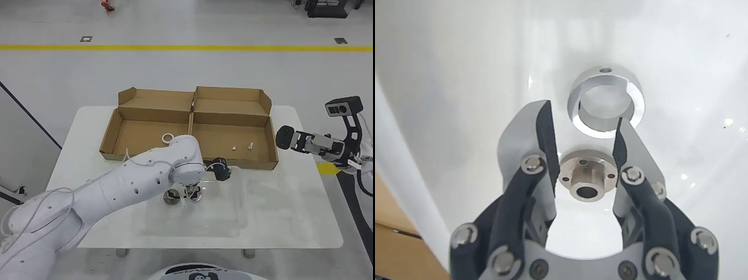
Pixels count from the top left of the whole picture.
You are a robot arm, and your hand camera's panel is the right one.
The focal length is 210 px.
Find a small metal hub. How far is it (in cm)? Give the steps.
Position in the image: (587, 177)
Opposite edges: (587, 148), (587, 202)
Span in pixels = 202 - 148 = 54 px
Physical span: about 4.8 cm
Distance = focal length * physical span / span in pixels = 210 * 4.8 / 54 = 18.7 cm
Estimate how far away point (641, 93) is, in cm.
12.8
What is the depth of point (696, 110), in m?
0.15
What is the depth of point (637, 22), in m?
0.12
